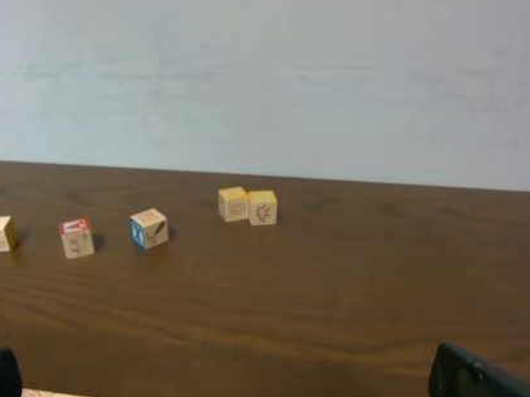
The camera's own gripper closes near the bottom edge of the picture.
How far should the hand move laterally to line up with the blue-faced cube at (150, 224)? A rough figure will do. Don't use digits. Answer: seventy-one millimetres left
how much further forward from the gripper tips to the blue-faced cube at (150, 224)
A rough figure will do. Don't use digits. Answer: three hundred twenty-one millimetres
